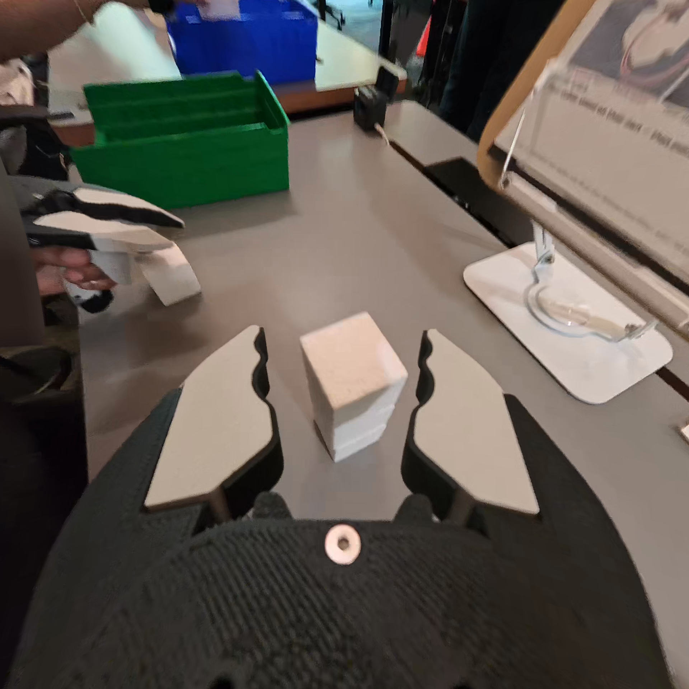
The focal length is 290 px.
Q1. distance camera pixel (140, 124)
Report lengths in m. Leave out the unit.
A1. 0.507

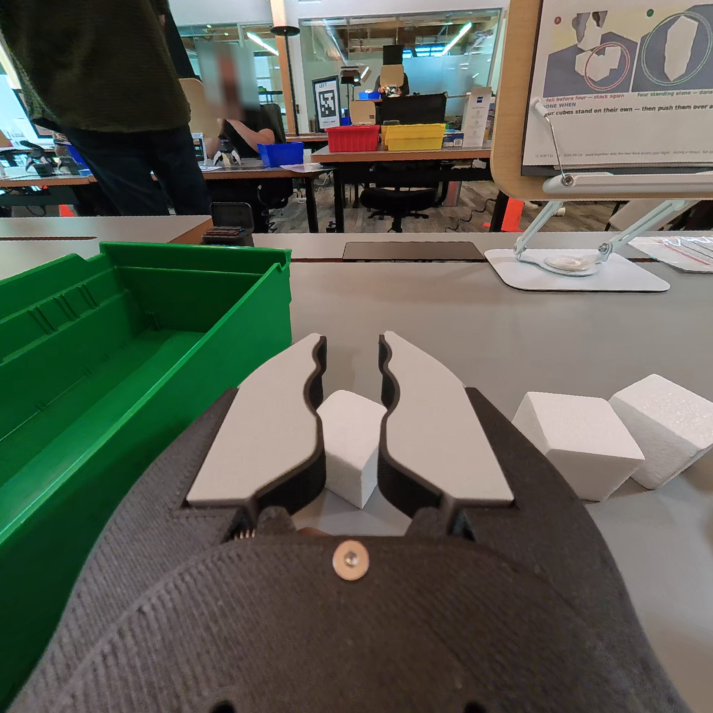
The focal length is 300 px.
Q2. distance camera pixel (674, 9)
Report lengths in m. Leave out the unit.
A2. 0.300

